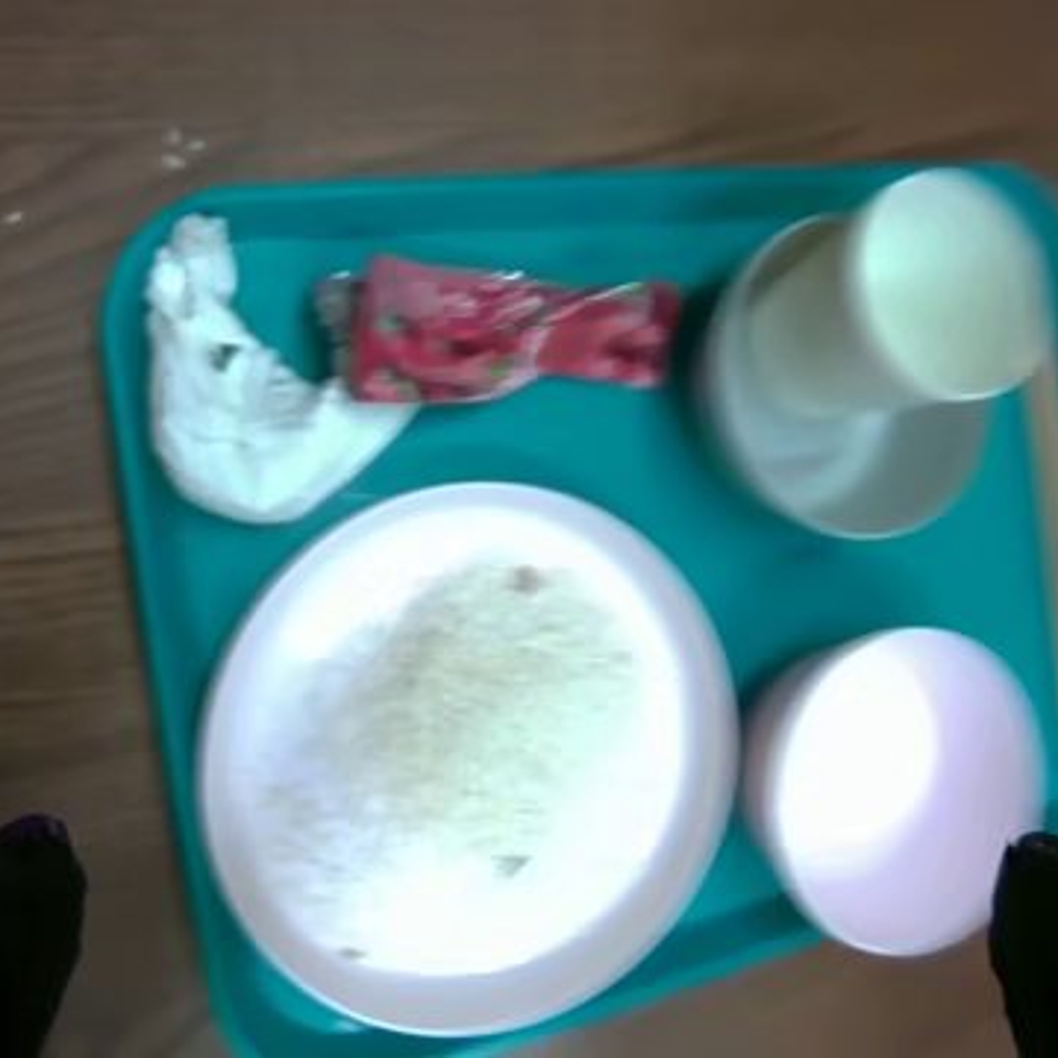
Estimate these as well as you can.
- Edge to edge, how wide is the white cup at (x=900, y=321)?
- Close to 7.0 centimetres.
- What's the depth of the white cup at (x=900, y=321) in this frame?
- About 30.6 centimetres.
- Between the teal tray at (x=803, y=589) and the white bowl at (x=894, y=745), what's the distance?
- Roughly 7.4 centimetres.
